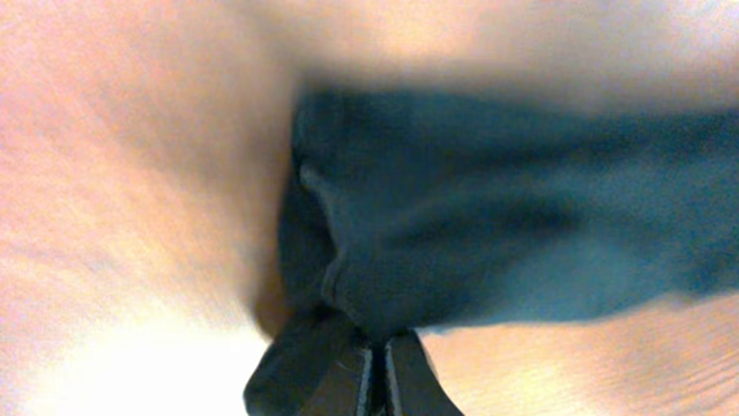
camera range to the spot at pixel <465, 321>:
277 millimetres
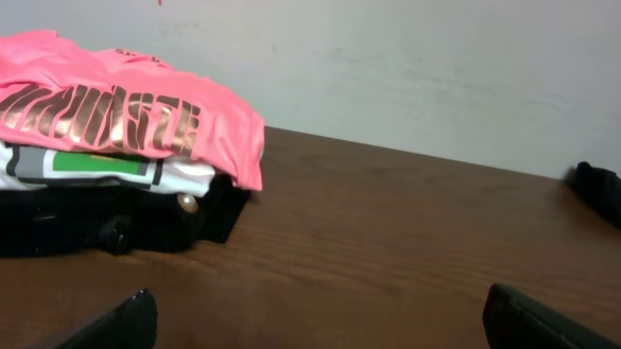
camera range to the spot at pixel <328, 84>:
586 millimetres
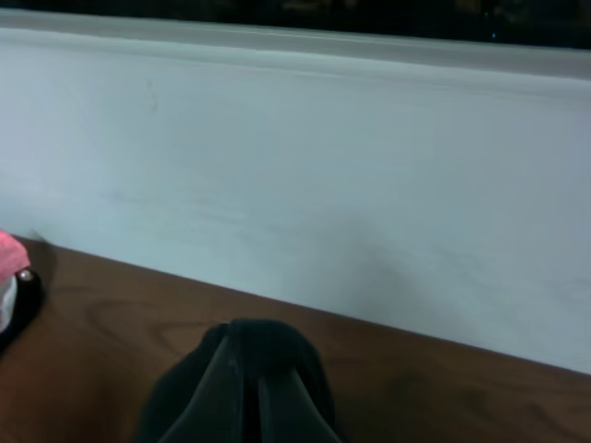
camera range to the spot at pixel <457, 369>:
554 millimetres
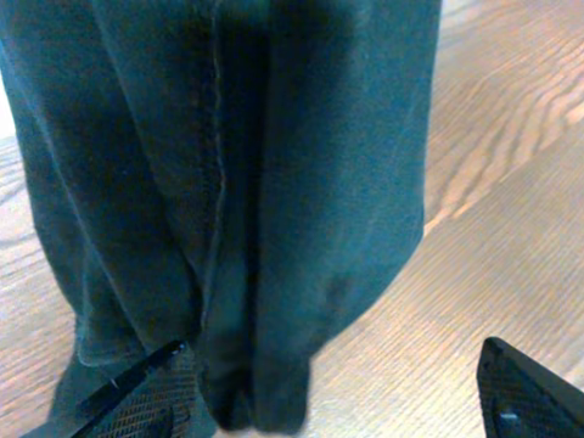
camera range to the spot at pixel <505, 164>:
423 millimetres
